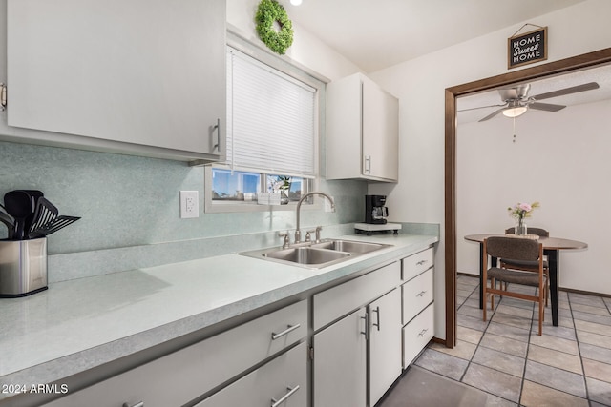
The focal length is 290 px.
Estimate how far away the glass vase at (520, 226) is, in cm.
340.7
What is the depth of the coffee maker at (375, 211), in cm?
250.8
